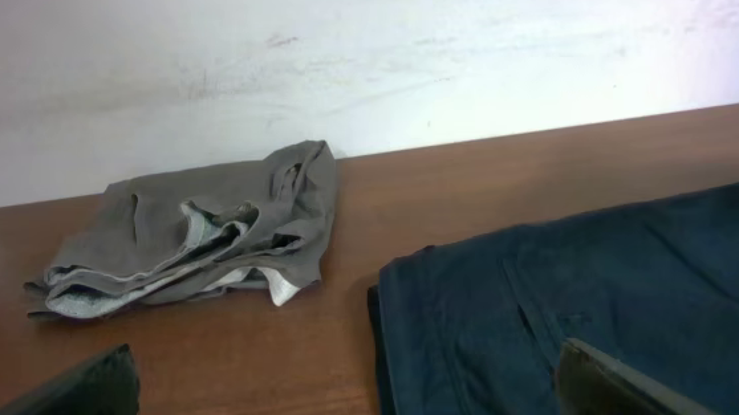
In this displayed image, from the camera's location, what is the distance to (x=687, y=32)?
1.956 ft

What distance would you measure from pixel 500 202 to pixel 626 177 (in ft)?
0.499

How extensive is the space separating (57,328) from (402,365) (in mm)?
318

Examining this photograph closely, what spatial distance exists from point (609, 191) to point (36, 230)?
2.296ft

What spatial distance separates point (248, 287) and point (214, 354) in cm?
7.4

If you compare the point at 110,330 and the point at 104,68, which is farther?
the point at 104,68

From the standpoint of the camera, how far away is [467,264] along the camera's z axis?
1.166ft

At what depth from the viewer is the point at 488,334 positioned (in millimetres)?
297

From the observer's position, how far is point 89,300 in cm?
36.4

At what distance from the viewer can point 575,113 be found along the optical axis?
632 mm

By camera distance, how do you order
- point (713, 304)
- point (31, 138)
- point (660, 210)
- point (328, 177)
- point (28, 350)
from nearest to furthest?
point (713, 304) → point (28, 350) → point (660, 210) → point (328, 177) → point (31, 138)

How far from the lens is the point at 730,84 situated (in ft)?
2.094

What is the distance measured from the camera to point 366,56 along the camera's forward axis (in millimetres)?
561

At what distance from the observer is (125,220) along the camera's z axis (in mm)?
456

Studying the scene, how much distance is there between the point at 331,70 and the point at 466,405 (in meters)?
0.441

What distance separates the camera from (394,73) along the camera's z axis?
57.7 cm

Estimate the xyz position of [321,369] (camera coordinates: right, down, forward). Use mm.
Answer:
(-35, 117, 309)

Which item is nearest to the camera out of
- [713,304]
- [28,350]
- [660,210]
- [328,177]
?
[713,304]

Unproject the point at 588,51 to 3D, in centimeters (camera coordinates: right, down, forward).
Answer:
(29.3, -21.0, 59.2)

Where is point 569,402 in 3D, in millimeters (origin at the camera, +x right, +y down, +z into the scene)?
(42, 41, 91)

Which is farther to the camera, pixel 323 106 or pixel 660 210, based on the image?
pixel 323 106

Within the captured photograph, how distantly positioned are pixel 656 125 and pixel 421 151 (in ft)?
1.074

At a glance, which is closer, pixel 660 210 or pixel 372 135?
pixel 660 210
